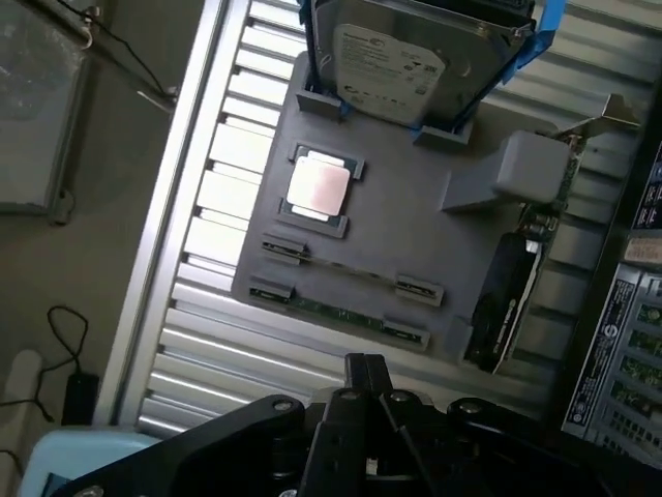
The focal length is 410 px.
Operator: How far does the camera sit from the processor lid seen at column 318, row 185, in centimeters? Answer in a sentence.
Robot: The processor lid seen at column 318, row 185 appears at a camera distance of 31.0 cm.
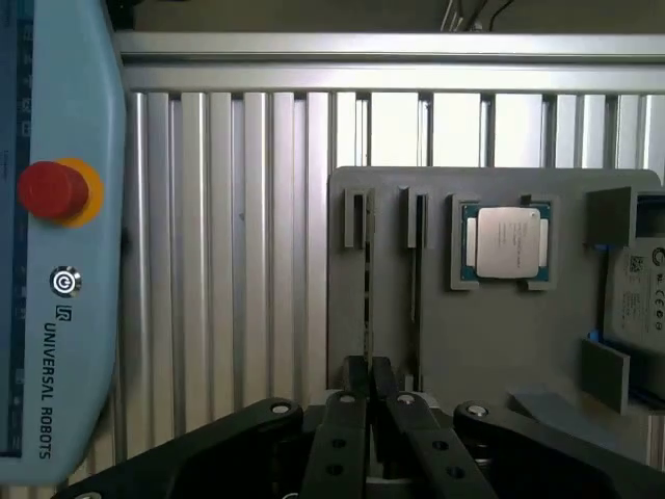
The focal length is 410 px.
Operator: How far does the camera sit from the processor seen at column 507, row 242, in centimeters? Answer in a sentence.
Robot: The processor seen at column 507, row 242 appears at a camera distance of 24.1 cm.
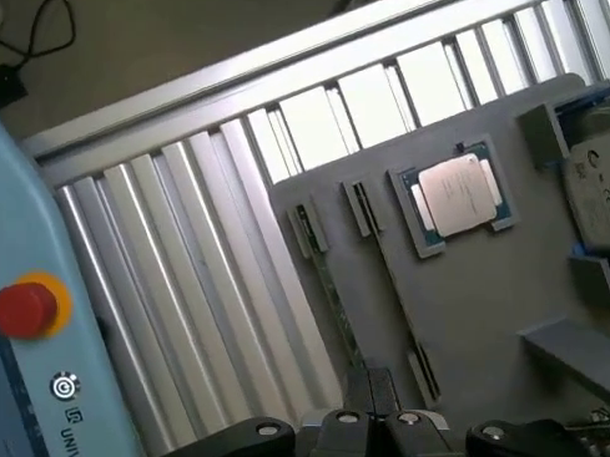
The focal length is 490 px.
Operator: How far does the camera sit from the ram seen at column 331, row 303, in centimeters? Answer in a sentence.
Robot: The ram seen at column 331, row 303 appears at a camera distance of 28.7 cm.
